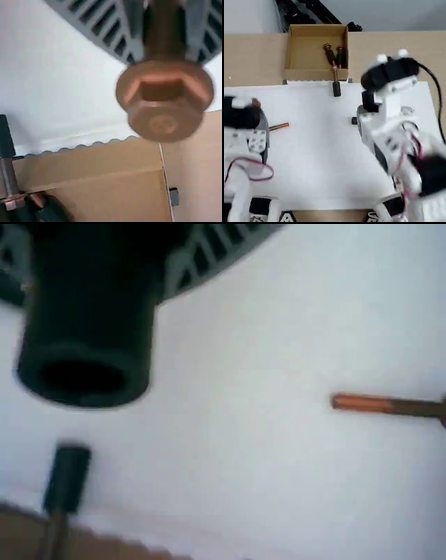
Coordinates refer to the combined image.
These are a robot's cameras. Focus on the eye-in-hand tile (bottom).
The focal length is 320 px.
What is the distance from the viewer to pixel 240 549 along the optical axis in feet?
0.943

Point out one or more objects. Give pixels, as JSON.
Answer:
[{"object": "black sleeve", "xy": [84, 342]}]
